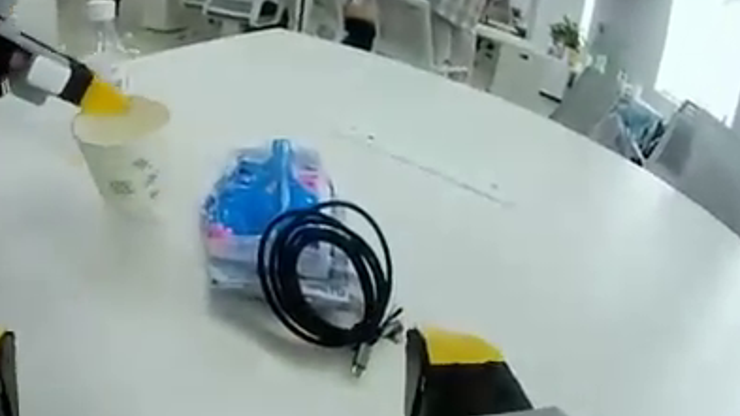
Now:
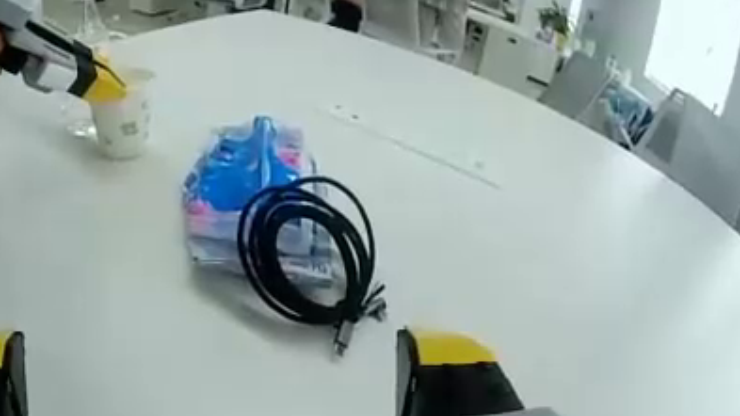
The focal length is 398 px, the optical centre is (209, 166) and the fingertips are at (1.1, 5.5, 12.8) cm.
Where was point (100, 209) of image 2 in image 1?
[119, 231]
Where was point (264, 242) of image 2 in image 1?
[284, 266]
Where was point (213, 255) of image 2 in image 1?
[233, 278]
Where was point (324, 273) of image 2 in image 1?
[342, 296]
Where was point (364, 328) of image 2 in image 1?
[381, 350]
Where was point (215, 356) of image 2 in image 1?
[234, 378]
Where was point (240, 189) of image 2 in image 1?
[259, 212]
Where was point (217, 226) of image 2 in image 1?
[237, 249]
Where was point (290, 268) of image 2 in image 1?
[309, 291]
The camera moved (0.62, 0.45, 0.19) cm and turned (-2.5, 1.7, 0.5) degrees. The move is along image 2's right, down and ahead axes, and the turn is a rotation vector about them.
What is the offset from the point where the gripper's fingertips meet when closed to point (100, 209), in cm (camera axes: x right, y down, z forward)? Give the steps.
Match in image 1: (119, 231)
Lens distortion: small
Without the rotation = (119, 231) rotated by (2.5, -1.7, -0.5) degrees = (108, 215)
Shift in x = 108 - 100 = 8 px, too small to triangulate
Estimated depth: about 34.6 cm
Right of the camera: about -9.7 cm
Down from the camera: about 3.9 cm
Offset = (right, down, depth) - fingertips = (-9.7, 3.9, 34.6) - (1.1, 5.5, 12.8) = (-10.8, -1.6, 21.8) cm
Between the fingers? no
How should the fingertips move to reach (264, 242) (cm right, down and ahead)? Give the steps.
Match in image 1: (284, 266)
Lens distortion: small
Without the rotation = (284, 266) rotated by (2.5, -1.7, -0.5) degrees = (272, 247)
Shift in x = 272 - 264 = 8 px, too small to triangulate
Estimated depth: about 25.5 cm
Right of the camera: about 3.6 cm
Down from the camera: about 5.0 cm
Offset = (right, down, depth) - fingertips = (3.6, 5.0, 25.5) - (1.1, 5.5, 12.8) = (2.5, -0.5, 12.7) cm
Between the fingers? no
